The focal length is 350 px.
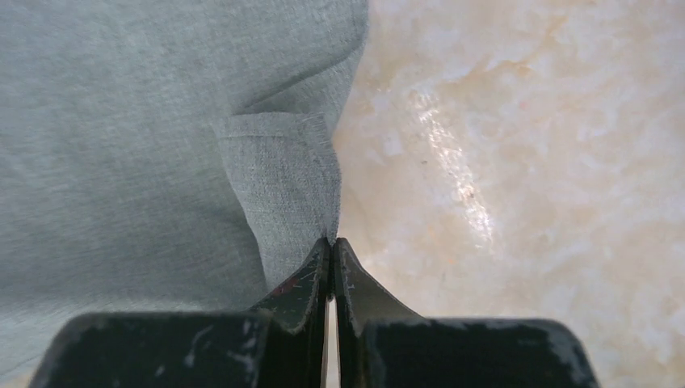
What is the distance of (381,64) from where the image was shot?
206 mm

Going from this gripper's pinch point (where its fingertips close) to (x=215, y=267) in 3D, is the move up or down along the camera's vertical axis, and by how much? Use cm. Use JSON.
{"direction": "down", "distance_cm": 2.6}

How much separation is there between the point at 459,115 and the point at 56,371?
213mm

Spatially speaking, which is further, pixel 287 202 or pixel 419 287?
pixel 419 287

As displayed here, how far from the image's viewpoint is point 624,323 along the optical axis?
23.1 centimetres

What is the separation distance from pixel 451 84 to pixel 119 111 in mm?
201

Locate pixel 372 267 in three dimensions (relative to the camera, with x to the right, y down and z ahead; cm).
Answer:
(2.0, 4.7, 23.2)

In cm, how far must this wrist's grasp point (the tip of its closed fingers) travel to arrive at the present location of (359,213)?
7.8

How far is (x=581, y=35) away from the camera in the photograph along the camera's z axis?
0.645ft

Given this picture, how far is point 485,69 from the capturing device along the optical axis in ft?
0.668

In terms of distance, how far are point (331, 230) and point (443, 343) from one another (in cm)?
11.9

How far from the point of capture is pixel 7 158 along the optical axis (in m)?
0.211

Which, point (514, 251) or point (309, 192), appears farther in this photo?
point (514, 251)

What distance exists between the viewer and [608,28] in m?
0.195

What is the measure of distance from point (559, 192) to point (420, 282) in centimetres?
10.4

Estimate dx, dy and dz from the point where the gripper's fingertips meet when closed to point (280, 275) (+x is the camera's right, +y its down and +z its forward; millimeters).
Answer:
(-25, 17, 16)

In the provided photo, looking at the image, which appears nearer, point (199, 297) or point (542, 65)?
point (542, 65)

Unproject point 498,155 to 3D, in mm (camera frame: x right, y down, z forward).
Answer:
(95, -25, 213)

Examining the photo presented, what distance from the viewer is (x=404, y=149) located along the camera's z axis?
0.215 meters

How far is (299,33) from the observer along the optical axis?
0.668ft

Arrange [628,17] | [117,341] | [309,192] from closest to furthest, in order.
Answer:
[117,341]
[309,192]
[628,17]

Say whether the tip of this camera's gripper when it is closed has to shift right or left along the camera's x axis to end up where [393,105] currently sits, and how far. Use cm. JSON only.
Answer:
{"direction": "right", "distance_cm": 3.5}

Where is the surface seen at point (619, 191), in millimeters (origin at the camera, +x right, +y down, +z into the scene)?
(171, -3, 213)

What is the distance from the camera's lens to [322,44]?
203mm

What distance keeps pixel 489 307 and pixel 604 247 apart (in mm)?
82

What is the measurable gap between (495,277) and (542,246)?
0.035 meters

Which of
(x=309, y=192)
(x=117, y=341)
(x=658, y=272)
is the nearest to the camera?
(x=117, y=341)
